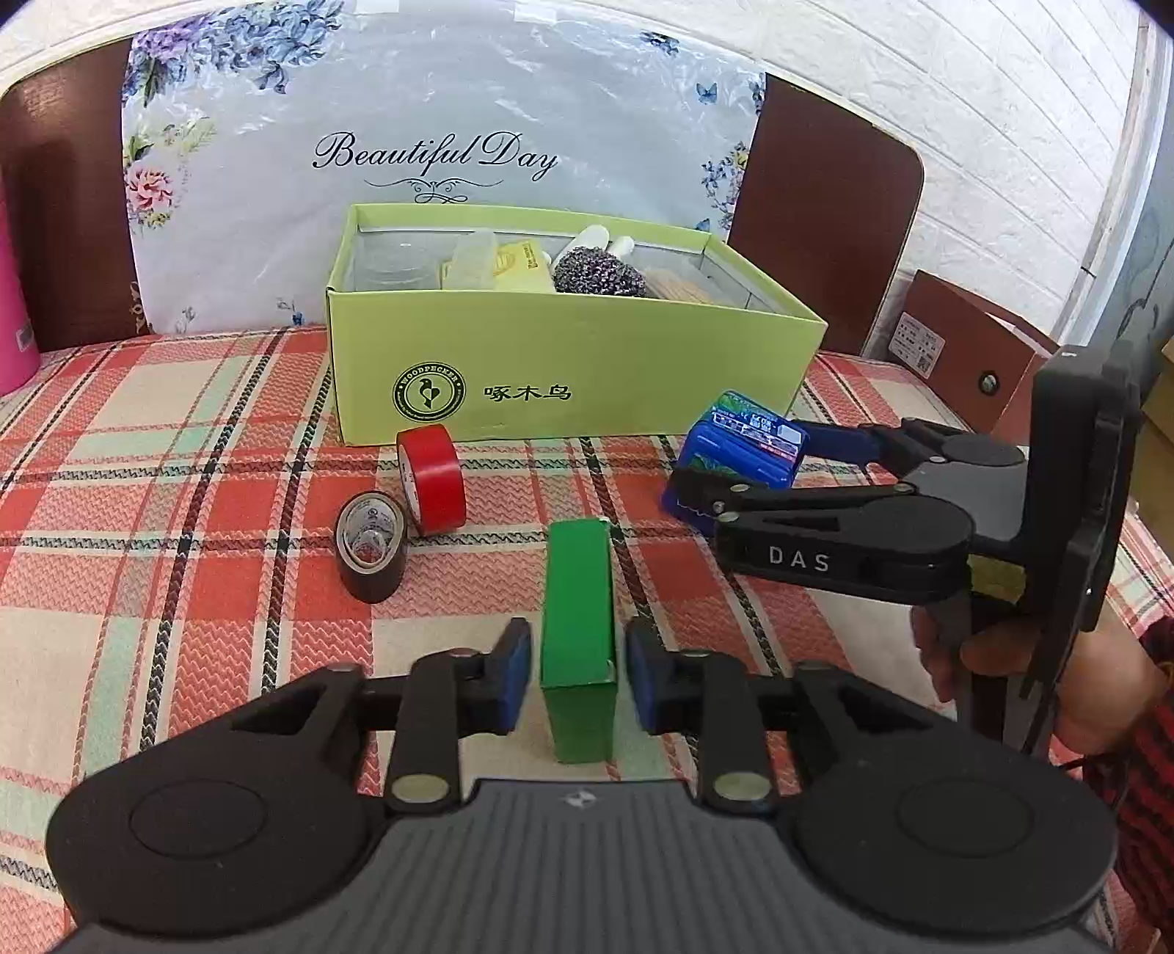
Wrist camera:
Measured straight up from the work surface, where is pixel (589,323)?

about 7.3 cm

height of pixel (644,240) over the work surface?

about 7.1 cm

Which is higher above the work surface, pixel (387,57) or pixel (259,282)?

pixel (387,57)

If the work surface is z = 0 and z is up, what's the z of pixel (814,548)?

about 8.0 cm

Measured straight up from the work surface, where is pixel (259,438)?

about 0.0 cm

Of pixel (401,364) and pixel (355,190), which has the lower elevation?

pixel (401,364)

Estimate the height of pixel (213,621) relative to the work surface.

about 0.0 cm

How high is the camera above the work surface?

about 18.5 cm

